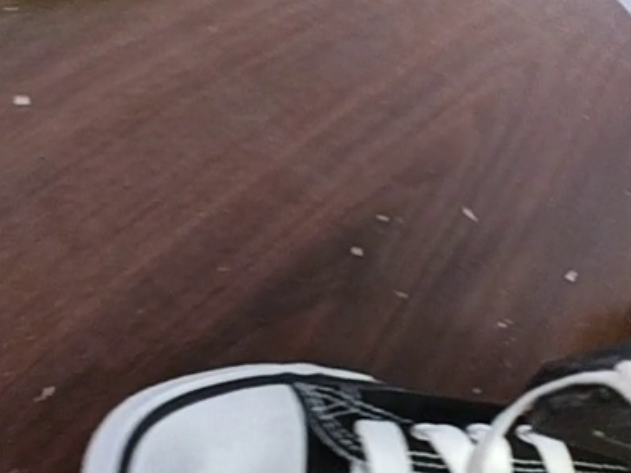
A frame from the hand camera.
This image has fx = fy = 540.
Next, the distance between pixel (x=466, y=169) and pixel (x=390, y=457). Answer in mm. Approx. 168mm.
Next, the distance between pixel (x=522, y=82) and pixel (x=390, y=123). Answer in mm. Approx. 118mm.
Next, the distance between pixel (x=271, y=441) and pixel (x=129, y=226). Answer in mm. Approx. 97mm.
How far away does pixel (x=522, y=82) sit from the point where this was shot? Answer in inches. Approx. 12.5in.
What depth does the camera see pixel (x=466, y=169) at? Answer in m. Approx. 0.264m.
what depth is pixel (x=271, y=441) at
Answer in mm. Approx. 136mm.
